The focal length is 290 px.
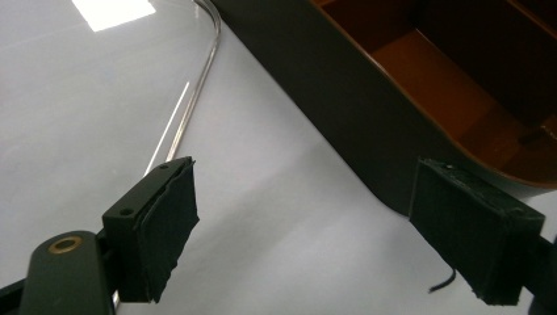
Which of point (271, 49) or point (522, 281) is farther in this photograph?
point (271, 49)

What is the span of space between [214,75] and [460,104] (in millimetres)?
165

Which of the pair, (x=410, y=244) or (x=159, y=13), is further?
(x=159, y=13)

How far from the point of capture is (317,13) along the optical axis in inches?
4.74

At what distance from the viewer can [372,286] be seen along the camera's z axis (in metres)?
0.138

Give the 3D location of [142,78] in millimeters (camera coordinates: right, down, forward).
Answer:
(-79, -47, 166)

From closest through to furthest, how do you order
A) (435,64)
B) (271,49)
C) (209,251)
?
(209,251), (271,49), (435,64)

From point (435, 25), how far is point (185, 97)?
185mm

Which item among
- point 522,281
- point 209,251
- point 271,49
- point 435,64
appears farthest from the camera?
point 435,64

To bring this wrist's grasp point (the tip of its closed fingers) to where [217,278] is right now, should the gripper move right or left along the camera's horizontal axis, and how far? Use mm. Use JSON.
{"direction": "left", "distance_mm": 37}

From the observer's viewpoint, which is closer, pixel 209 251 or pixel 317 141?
pixel 209 251

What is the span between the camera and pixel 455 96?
0.196 metres

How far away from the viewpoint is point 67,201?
132mm

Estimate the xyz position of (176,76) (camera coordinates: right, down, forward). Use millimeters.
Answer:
(-61, -48, 170)

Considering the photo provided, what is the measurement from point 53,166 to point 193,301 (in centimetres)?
9.4

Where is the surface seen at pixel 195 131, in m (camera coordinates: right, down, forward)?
(-0.046, -0.014, 0.157)

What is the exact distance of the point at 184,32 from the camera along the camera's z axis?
0.185 meters

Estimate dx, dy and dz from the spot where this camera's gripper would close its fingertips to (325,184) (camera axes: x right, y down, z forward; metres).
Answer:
(0.016, 0.007, 0.042)

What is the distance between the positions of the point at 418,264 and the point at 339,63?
0.108m

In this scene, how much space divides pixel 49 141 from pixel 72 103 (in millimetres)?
24

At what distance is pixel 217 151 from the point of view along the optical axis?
0.154 m

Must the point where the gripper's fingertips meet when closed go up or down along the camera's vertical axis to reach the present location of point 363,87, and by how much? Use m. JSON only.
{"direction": "up", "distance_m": 0.037}

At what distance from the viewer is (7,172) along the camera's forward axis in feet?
0.436

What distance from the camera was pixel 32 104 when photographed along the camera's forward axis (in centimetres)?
14.9

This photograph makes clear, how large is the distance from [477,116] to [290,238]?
15.4cm

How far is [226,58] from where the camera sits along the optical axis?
0.594 ft

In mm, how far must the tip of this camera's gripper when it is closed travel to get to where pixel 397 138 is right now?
43
